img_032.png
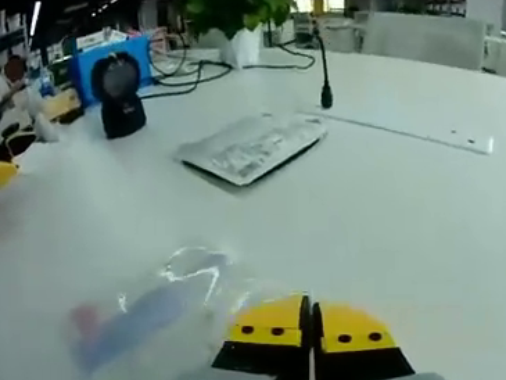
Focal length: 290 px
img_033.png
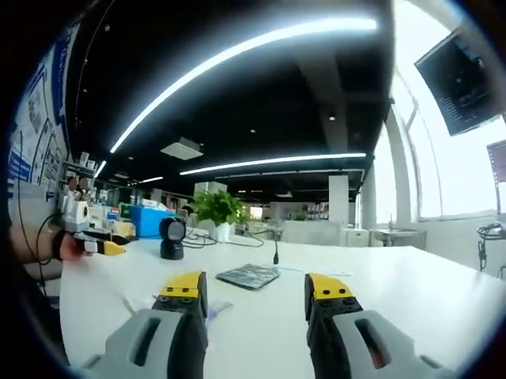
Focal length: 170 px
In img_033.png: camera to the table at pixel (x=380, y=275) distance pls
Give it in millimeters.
Roughly 345 mm from the viewpoint.
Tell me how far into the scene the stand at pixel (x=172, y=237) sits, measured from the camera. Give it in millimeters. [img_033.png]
Roughly 455 mm.
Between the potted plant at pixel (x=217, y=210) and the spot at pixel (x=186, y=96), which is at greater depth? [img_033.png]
That would be the spot at pixel (x=186, y=96).
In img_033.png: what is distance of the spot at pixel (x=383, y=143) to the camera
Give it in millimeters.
Somewhere near 2611 mm.
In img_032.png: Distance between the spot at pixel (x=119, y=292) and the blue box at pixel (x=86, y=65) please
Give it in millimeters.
roughly 676 mm
